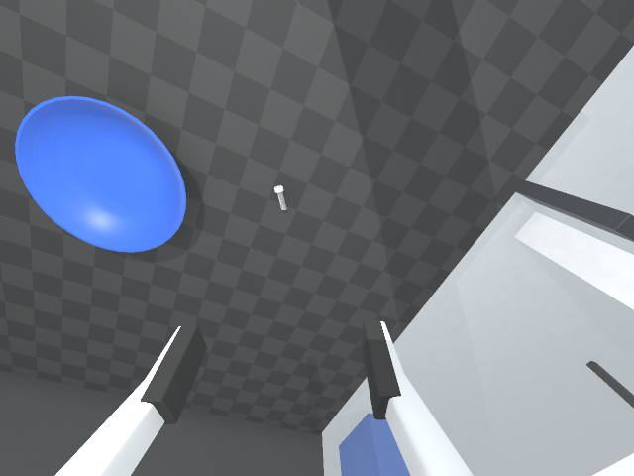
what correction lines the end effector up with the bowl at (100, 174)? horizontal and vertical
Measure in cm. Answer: Left by 26.9 cm and up by 1.1 cm
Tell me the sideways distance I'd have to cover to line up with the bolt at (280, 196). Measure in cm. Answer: Left by 3.1 cm
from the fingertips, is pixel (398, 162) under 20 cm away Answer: No
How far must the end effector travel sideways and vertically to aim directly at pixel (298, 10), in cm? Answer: Right by 0.1 cm and up by 18.1 cm
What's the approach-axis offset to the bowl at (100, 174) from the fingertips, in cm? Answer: Roughly 24.8 cm
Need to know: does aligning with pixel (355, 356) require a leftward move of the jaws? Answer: No
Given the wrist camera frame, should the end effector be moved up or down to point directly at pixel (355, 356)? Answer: Down
